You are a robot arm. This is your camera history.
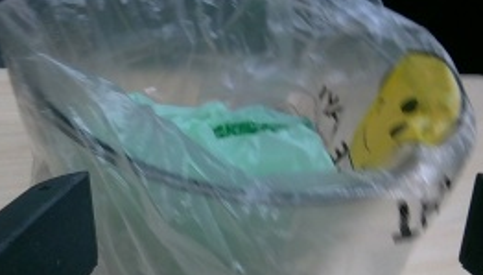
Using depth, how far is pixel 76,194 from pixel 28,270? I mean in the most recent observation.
About 2.1 centimetres.
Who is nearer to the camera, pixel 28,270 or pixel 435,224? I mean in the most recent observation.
Pixel 28,270.
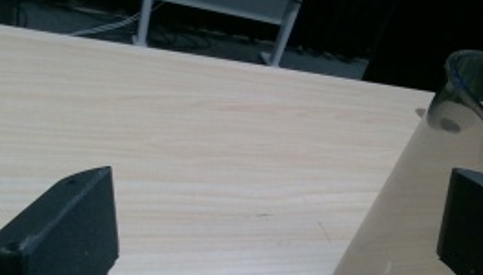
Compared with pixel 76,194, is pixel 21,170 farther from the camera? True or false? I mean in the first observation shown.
True.
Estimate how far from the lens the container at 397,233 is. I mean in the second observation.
About 14.5 centimetres.
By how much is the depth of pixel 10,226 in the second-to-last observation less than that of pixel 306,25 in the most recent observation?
249.1 centimetres.
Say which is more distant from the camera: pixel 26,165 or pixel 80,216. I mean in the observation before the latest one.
Pixel 26,165.
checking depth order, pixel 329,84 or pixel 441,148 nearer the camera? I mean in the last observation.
Pixel 441,148.
